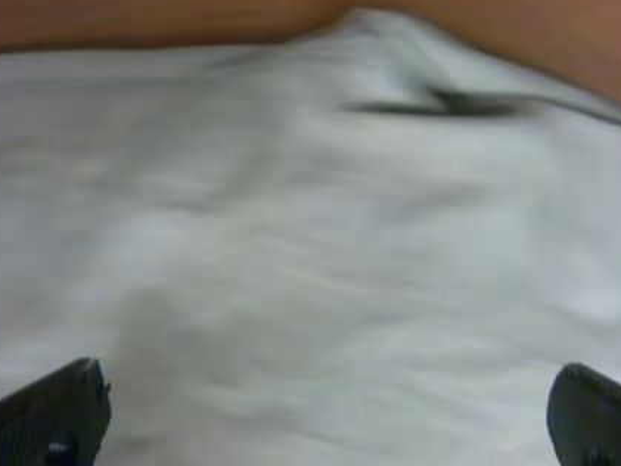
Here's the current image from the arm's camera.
Question: Estimate the camera's range to the cloth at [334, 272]. (Unit: mm) Leave out the unit.
Answer: 249

